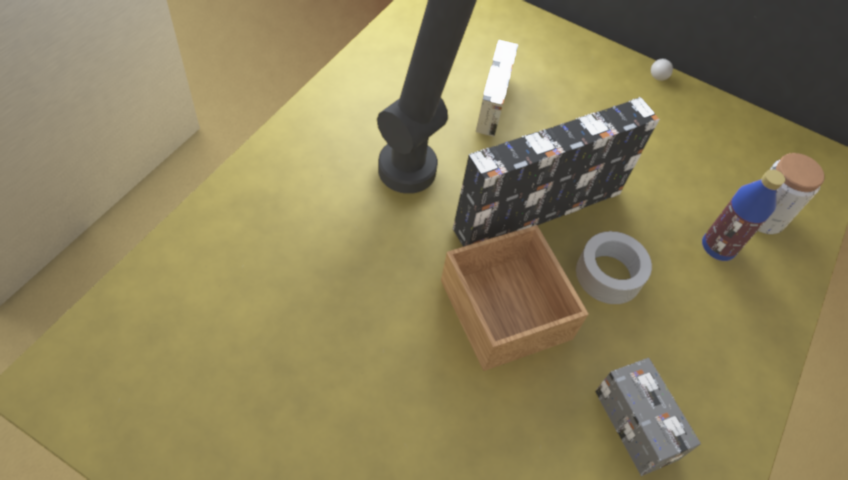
Could you estimate how far the jar at (793, 190) is from the camera? Use a full sentence.

The jar at (793, 190) lies at roughly 116.1 centimeters from the camera.

Could you estimate how far the ball at (661, 69) is from the camera? Use a full sentence.

The ball at (661, 69) lies at roughly 142.8 centimeters from the camera.

Could you estimate how far the box at (646, 416) is from the camera? Use a full sentence.

The box at (646, 416) lies at roughly 96.7 centimeters from the camera.

Could you estimate how far the spot at (184, 51) is from the camera? Use a full sentence.

The spot at (184, 51) lies at roughly 262.5 centimeters from the camera.

Could you estimate how far the spot at (662, 358) is from the camera? Use a full sentence.

The spot at (662, 358) lies at roughly 110.4 centimeters from the camera.

Could you estimate how far the spot at (438, 61) is from the camera? Use a full sentence.

The spot at (438, 61) lies at roughly 98.4 centimeters from the camera.

How far does the spot at (399, 275) lie from the point of view of this shot? Use a full sentence.

The photo places the spot at (399, 275) at a depth of 114.5 centimeters.

Does the spot at (625, 295) fall at a range of less than 50 centimeters from the camera? Yes or no?

no

